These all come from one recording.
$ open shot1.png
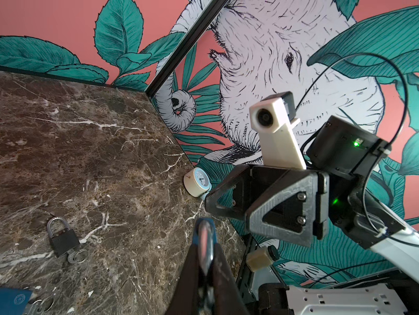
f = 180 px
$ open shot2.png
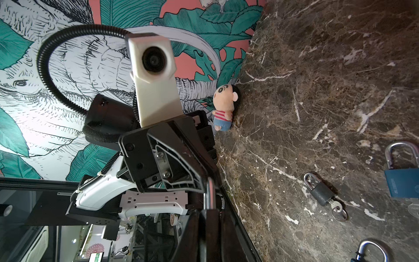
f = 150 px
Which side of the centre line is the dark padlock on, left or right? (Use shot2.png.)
right
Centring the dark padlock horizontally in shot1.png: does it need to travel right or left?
right
